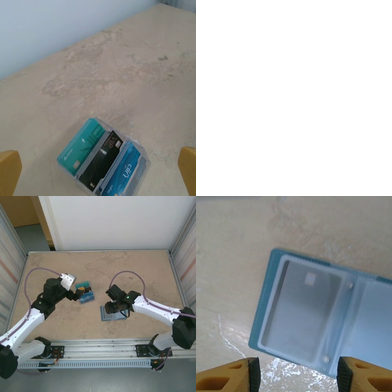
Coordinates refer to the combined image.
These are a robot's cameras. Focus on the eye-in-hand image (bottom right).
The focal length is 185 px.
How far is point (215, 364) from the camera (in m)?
0.206
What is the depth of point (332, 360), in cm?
17.2
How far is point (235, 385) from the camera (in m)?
0.064
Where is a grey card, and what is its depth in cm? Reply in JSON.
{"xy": [298, 309], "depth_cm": 17.4}
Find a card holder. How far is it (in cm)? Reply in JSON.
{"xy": [383, 314], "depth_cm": 16.3}
